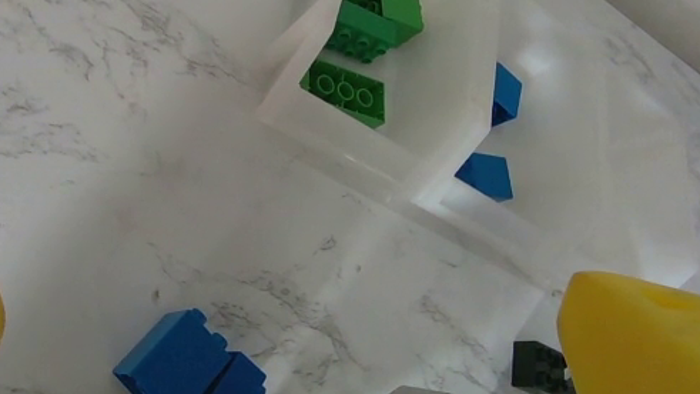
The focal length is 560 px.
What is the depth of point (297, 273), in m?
0.336
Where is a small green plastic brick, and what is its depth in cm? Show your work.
Position in the image: (364, 36)
Endpoints: (356, 58), (374, 13)
Apparent span = √((374 - 356)² + (58 - 13)²) = 48 px
Actual span ≈ 3.5 cm
Depth = focal length × actual span / apparent span = 560 × 3.5 / 48 = 40.8 cm
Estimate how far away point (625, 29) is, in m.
0.678
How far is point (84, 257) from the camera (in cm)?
27.8
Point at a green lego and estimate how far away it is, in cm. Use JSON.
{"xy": [398, 4], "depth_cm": 41.4}
